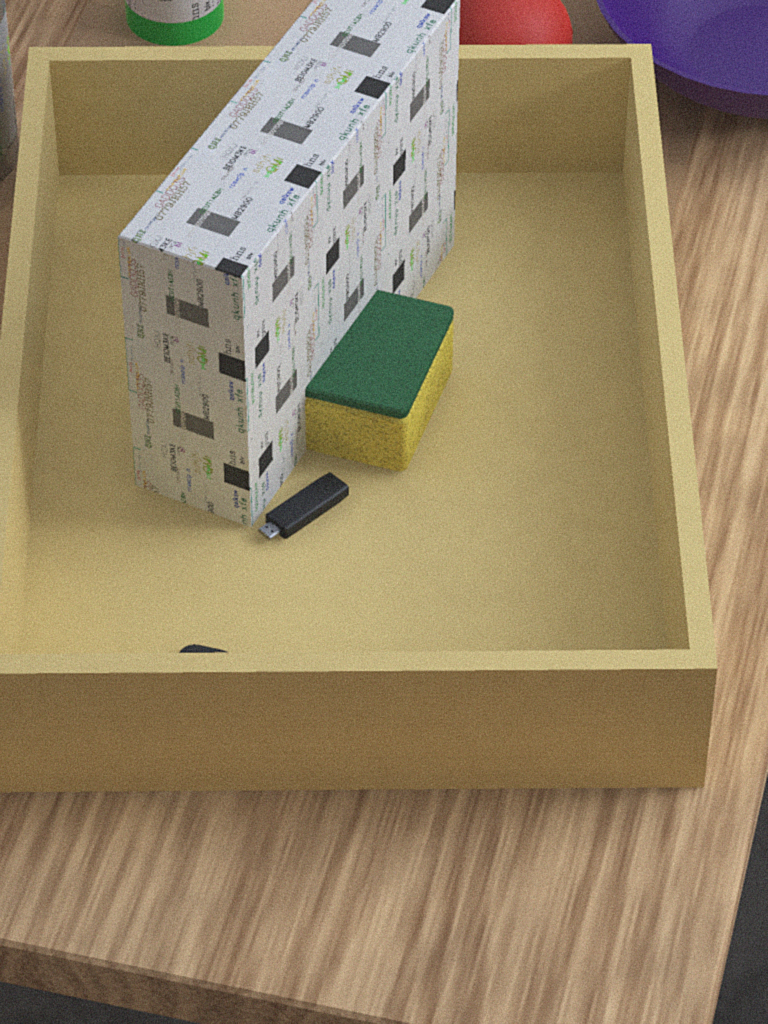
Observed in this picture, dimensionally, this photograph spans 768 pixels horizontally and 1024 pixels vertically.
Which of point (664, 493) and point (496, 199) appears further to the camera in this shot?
point (496, 199)

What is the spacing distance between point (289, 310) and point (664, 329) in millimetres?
168

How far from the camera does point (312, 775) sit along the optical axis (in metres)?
1.391

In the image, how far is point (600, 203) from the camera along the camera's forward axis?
1.651 meters

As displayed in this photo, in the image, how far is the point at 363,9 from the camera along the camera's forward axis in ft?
4.965

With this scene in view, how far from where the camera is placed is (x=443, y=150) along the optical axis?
156.8 centimetres

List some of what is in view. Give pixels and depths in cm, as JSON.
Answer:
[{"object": "plug", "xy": [304, 507], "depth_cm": 149.6}]

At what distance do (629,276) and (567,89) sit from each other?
0.319ft

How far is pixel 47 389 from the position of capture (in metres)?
1.559

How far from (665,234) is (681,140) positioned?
175 mm

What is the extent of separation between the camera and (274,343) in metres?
1.448

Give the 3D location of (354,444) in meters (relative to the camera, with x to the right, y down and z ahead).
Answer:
(-0.013, -0.030, 1.517)

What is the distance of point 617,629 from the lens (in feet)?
4.778

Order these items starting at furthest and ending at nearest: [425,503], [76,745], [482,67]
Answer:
[482,67] > [425,503] > [76,745]

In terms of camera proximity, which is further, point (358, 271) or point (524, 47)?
point (524, 47)

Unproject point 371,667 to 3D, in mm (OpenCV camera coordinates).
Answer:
(-5, 62, 1345)

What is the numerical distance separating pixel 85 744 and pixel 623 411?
1.061 feet

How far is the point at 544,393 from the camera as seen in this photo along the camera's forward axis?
155.8 centimetres
